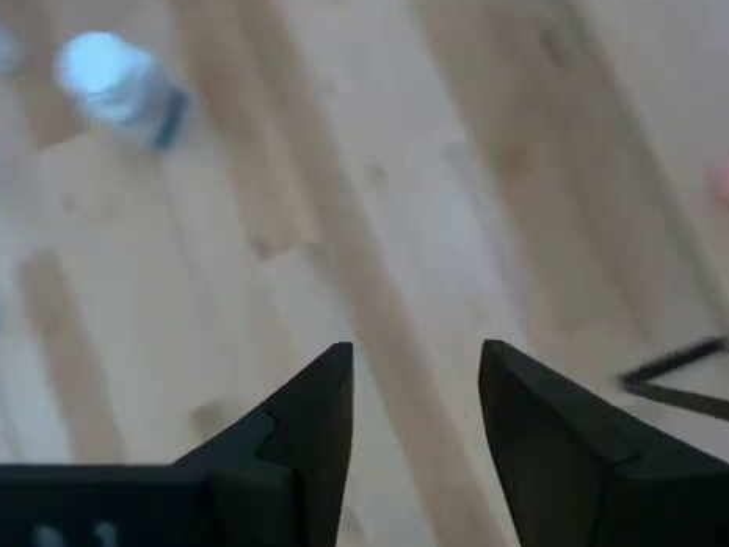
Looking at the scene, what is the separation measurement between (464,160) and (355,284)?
118 millimetres

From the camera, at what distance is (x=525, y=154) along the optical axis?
1.179ft

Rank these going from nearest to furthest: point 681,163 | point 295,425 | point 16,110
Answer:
point 295,425
point 681,163
point 16,110

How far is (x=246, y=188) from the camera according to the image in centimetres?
37.2

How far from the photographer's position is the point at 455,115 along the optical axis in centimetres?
36.7

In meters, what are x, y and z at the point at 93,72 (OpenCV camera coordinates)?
(-0.160, -0.119, 0.300)

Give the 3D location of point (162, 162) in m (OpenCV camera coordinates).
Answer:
(-0.151, -0.083, 0.379)

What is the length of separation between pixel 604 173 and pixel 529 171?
0.05 meters

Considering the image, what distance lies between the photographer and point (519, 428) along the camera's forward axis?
82 millimetres

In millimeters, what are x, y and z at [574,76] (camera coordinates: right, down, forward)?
(152, -143, 364)

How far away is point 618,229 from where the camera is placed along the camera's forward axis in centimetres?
34.8

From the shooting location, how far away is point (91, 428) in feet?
1.18

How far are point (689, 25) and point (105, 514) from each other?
1.502 ft

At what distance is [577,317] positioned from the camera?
343mm

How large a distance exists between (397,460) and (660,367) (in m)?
0.19

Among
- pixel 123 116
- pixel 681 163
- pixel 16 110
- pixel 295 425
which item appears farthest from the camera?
pixel 16 110

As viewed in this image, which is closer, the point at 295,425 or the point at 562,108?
the point at 295,425

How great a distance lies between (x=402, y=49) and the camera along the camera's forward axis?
376mm

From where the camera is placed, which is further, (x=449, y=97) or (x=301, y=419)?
(x=449, y=97)

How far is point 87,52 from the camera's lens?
0.30m

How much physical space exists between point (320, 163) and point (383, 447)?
205 millimetres

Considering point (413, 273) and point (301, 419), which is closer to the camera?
point (301, 419)

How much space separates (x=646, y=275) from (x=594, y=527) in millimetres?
329
